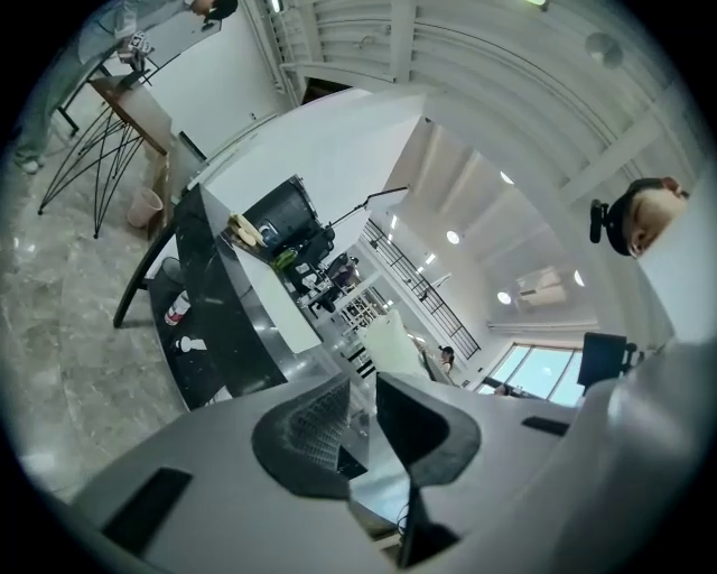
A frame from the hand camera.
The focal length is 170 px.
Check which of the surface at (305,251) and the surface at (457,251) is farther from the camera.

surface at (457,251)

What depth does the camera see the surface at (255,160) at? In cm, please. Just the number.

93

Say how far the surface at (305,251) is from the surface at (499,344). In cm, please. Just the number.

737

